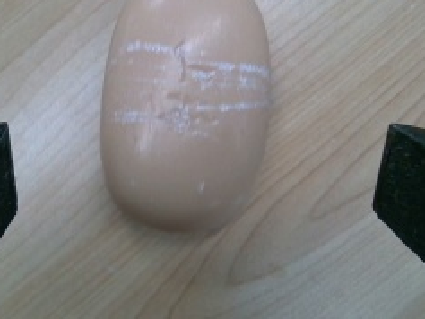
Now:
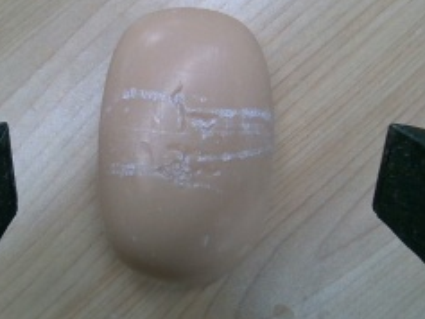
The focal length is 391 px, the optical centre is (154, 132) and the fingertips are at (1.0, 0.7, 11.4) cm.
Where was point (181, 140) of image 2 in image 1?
[182, 90]
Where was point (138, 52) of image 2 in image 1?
[144, 9]
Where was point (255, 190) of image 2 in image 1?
[250, 141]
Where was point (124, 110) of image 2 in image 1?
[128, 62]
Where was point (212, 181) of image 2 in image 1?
[210, 130]
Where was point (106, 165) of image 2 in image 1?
[109, 114]
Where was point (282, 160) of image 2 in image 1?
[279, 123]
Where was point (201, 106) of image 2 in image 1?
[201, 59]
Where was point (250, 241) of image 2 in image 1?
[244, 190]
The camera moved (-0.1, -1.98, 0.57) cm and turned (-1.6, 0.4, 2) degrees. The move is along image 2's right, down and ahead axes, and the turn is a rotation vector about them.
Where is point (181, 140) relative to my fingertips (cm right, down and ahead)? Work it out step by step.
Same point in image 1: (182, 90)
Lens distortion: small
Corrected for the turn = (182, 90) rotated by (1.6, -0.4, -2) degrees = (178, 78)
Disparity in y = 78 - 140 = -62 px
Pixels from centre = 78 - 132 = -54 px
Depth = (focal length * move down - pixels from centre * move ahead) / disparity = (391 * (-1.98) - (-54) * 0.57) / (-62) = (-774.18 - (-30.78)) / (-62) = -743.4 / (-62) = 12.0 cm
Right of the camera = (x - centre x) * depth / focal length = (181 - 154) * 12.0 / 391 = 0.8 cm
Down from the camera = (y - centre y) * depth / focal length = (140 - 132) * 12.0 / 391 = 0.2 cm
From the fingertips = (right, down, depth) - fingertips = (0.8, 0.2, 12.0) - (1.0, 0.7, 11.4) = (-0.2, -0.5, 0.6) cm
Between the fingers? maybe
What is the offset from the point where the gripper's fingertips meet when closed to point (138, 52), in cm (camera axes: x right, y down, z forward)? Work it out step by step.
Same point in image 1: (144, 9)
Lens distortion: small
Corrected for the turn = (144, 9) rotated by (1.6, -0.4, -2) degrees = (137, -3)
Disparity in y = -3 - 52 = -55 px
Pixels from centre = -3 - 132 = -135 px
Depth = (focal length * move down - pixels from centre * move ahead) / disparity = (391 * (-1.98) - (-135) * 0.57) / (-55) = (-774.18 - (-76.95)) / (-55) = -697.23 / (-55) = 12.7 cm
Right of the camera = (x - centre x) * depth / focal length = (138 - 154) * 12.7 / 391 = -0.5 cm
Down from the camera = (y - centre y) * depth / focal length = (52 - 132) * 12.7 / 391 = -2.6 cm
From the fingertips = (right, down, depth) - fingertips = (-0.5, -2.6, 12.7) - (1.0, 0.7, 11.4) = (-1.5, -3.3, 1.3) cm
Between the fingers? no
